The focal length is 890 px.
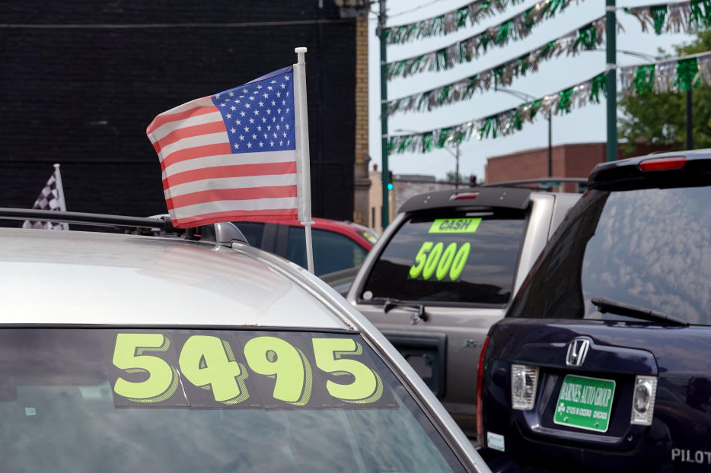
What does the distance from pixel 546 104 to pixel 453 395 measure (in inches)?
373

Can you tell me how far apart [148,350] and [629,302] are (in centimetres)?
193

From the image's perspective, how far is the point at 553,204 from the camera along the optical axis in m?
5.34

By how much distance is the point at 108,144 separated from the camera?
21718 millimetres

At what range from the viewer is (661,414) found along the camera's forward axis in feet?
9.48

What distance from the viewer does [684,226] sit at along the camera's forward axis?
315 cm

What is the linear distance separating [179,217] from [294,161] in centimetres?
65

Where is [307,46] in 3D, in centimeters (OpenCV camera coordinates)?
(-117, -461, 2165)

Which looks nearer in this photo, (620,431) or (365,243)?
(620,431)

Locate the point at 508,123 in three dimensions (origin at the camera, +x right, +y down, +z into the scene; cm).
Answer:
(257, -191, 1503)

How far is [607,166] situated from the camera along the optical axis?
3.59 metres

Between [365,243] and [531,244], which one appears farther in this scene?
[365,243]

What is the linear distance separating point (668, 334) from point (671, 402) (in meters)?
0.23

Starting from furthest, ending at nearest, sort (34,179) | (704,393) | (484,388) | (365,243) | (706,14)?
(34,179)
(706,14)
(365,243)
(484,388)
(704,393)

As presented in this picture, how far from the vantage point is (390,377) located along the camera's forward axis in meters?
1.97

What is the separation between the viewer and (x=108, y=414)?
5.71 feet

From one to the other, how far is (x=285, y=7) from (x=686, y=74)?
12252 millimetres

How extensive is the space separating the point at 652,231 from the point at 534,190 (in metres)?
2.62

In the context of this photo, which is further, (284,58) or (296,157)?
(284,58)

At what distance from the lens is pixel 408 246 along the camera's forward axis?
5668 mm

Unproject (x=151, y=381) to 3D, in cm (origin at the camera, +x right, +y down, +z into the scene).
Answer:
(-41, 29, 179)

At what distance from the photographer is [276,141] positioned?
14.1 ft

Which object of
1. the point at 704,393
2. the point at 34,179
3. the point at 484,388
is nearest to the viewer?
the point at 704,393
